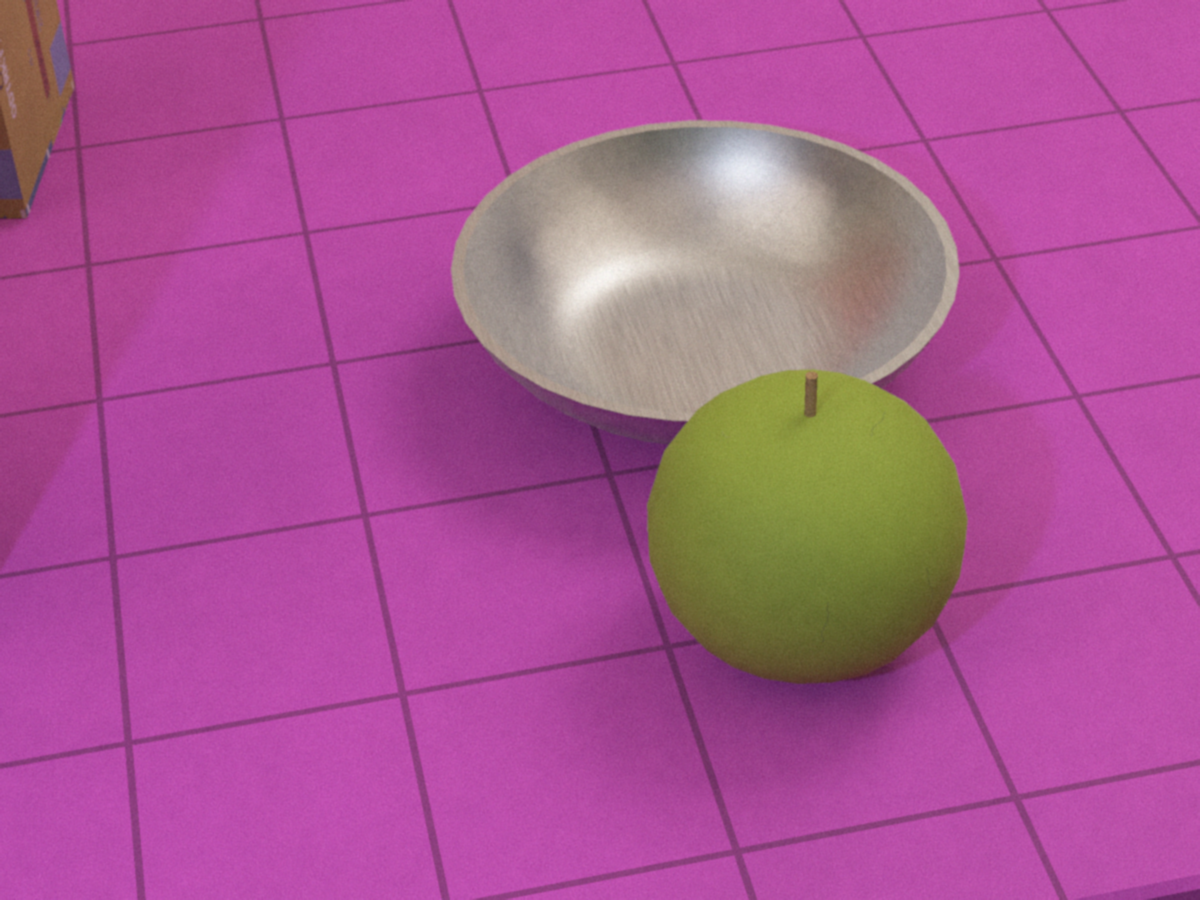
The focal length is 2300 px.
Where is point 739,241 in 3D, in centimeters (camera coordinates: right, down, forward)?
(3.7, -5.6, 61.4)

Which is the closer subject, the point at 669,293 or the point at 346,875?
the point at 346,875

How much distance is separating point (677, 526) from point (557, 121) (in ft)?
0.76

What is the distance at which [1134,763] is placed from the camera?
0.48m

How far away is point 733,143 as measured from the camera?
61.4cm

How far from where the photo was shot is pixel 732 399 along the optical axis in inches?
19.06

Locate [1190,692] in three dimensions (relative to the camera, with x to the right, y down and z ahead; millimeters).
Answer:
(128, 52, 497)

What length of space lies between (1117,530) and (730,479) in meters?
0.12

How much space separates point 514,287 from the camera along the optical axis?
58.9 cm

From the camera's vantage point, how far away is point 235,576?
0.53 meters

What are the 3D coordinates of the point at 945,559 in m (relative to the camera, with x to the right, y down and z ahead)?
(0.071, 0.023, 0.474)

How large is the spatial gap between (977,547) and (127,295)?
0.783ft

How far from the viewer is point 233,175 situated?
659mm

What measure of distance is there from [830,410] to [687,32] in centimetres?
26.7

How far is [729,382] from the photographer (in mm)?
575

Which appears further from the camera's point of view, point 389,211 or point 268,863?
point 389,211

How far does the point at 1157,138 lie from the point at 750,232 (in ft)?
0.43

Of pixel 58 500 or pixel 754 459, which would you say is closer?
pixel 754 459

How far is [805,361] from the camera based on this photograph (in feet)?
1.90

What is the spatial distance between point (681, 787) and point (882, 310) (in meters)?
0.16

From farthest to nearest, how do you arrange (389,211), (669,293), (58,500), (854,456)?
(389,211) → (669,293) → (58,500) → (854,456)

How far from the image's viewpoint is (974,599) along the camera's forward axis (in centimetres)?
52.0

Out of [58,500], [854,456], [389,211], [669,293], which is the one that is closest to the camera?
[854,456]
